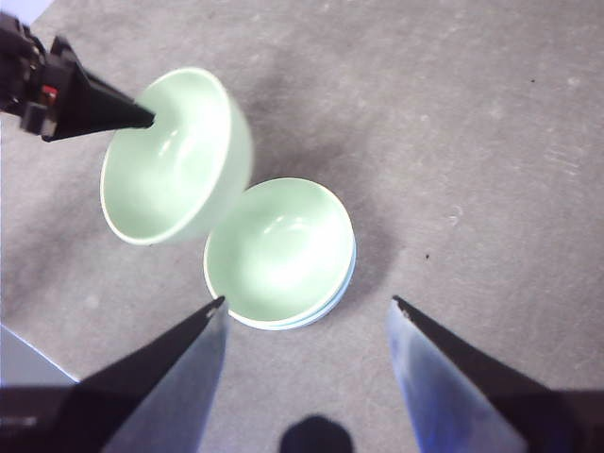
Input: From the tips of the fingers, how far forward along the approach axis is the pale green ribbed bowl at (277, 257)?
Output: 27.2 cm
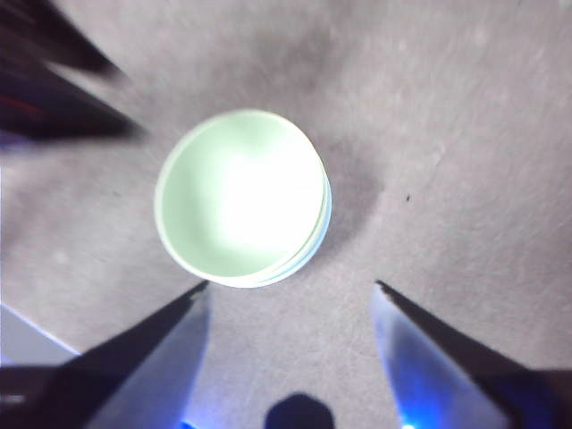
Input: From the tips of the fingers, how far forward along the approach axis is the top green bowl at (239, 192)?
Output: 24.5 cm
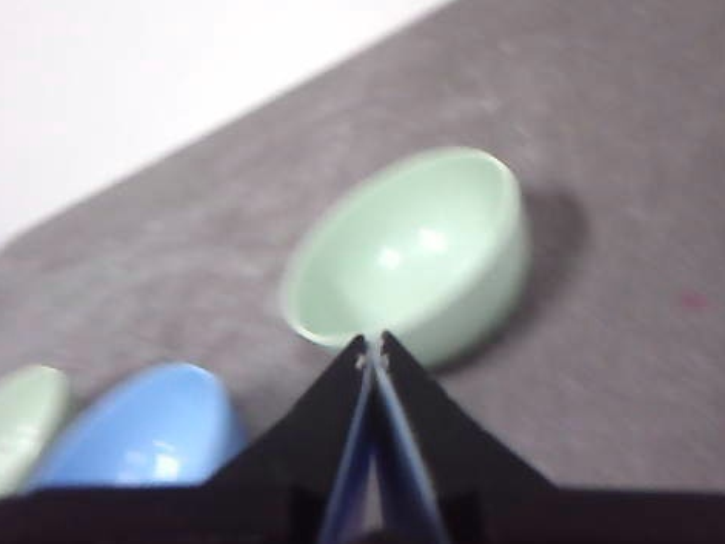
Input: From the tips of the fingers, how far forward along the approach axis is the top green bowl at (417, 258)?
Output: 26.5 cm
